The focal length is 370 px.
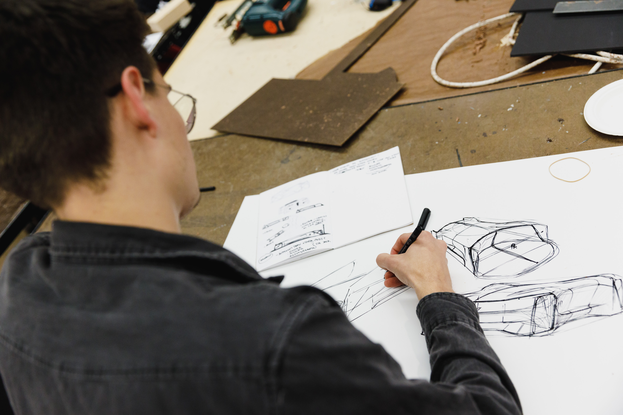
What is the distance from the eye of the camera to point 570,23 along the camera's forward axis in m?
1.06

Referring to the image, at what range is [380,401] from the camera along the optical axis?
39 cm

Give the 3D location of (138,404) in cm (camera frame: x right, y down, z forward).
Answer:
(-17, 19, 36)

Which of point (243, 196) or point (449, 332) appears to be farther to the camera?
point (243, 196)

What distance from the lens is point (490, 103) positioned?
3.38 feet

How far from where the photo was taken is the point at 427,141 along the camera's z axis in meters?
1.02

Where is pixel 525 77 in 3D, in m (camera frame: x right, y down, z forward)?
(0.62, -0.38, 1.07)

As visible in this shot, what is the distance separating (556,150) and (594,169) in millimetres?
97

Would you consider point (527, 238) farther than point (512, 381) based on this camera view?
Yes

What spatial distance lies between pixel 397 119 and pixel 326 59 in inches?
22.0

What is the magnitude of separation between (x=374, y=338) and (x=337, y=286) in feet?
0.47

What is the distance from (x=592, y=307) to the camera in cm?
61

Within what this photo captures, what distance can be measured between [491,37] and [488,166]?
658 millimetres

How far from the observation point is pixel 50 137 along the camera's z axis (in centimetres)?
44

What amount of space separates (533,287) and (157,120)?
2.27 ft

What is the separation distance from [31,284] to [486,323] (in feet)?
2.28

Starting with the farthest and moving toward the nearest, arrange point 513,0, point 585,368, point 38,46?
1. point 513,0
2. point 585,368
3. point 38,46

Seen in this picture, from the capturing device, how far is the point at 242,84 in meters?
1.62

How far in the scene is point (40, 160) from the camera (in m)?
0.45

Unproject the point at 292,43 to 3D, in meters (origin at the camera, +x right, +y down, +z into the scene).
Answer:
(-0.09, -0.77, 1.73)

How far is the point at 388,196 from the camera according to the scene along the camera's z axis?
92 cm

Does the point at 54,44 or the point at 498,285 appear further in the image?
the point at 498,285

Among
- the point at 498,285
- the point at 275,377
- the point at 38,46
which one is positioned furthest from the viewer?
the point at 498,285
